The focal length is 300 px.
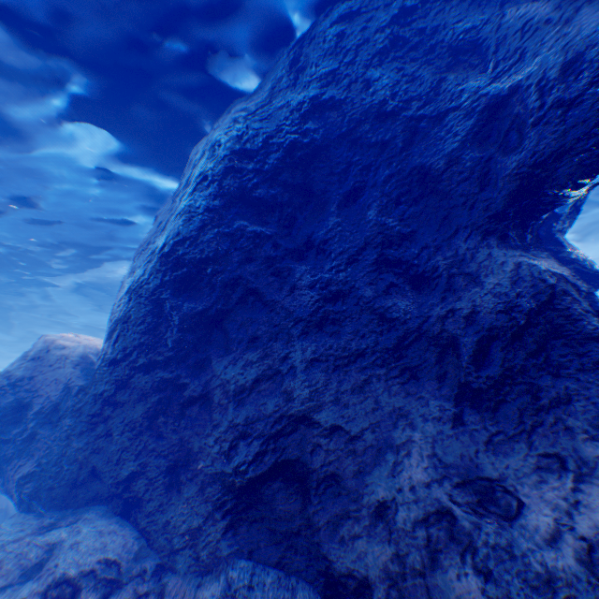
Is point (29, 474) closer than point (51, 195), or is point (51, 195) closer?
point (29, 474)

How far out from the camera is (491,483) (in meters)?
3.28

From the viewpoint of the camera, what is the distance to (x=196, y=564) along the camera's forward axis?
13.6 ft

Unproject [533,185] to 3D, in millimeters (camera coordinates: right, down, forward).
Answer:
(2983, -1447, 3811)

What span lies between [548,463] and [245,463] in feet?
11.5

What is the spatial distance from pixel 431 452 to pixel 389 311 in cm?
196

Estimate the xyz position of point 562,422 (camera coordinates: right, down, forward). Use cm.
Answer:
(277, 130, 316)

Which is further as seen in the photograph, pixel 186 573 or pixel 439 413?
pixel 186 573

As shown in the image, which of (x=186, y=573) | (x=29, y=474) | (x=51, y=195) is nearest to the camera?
(x=186, y=573)

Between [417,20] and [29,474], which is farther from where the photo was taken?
[29,474]

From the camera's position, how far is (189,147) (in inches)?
307

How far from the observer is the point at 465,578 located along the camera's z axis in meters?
2.65

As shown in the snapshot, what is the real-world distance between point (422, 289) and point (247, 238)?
3.10 metres

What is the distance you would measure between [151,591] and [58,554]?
1.94 m

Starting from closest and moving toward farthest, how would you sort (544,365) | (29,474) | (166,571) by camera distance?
1. (544,365)
2. (166,571)
3. (29,474)

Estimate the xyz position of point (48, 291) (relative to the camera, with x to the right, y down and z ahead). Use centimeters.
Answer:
(-1181, -37, 1407)

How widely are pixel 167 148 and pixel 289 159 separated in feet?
14.1

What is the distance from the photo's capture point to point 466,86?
452cm

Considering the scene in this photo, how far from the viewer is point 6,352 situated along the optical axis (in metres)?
21.8

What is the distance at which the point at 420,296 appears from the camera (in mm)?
4707

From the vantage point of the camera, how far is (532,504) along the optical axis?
2893 mm

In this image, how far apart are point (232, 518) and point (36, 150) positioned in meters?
9.21

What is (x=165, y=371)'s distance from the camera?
5.39 m
